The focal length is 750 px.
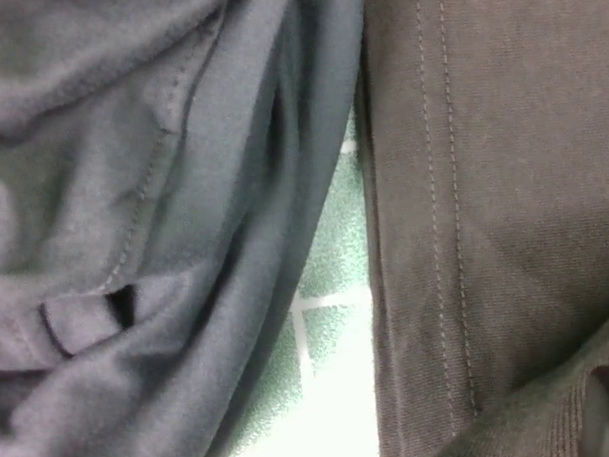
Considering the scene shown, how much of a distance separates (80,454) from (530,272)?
108mm

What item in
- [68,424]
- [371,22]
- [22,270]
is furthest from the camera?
[371,22]

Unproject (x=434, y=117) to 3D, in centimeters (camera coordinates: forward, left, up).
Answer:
(18.3, -3.2, 2.7)

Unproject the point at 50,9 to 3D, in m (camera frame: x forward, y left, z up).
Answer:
(0.134, 0.043, 0.037)

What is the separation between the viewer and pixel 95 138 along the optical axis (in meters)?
0.138

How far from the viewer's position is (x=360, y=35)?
171 mm

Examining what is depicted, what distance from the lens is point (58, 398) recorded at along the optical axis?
0.153m

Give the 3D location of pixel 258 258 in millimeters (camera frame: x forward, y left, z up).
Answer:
(162, 10, -6)

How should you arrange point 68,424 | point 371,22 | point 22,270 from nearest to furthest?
1. point 22,270
2. point 68,424
3. point 371,22

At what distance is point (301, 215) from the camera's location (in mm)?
169

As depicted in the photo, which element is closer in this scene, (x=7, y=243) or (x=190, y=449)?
(x=7, y=243)

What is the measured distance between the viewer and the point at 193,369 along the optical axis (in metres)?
0.162

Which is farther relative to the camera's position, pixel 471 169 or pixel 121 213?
pixel 471 169

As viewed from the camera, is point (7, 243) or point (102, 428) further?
point (102, 428)

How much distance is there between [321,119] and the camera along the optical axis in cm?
16.7

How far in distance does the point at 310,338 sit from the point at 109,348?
0.058 metres

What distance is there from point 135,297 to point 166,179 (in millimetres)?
28

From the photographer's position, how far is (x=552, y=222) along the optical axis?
181 mm

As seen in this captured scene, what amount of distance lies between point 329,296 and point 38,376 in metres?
0.071

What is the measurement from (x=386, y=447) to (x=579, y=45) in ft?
0.365

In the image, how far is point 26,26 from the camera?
132mm

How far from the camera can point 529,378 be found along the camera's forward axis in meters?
0.179

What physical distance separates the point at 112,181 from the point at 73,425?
0.051 meters
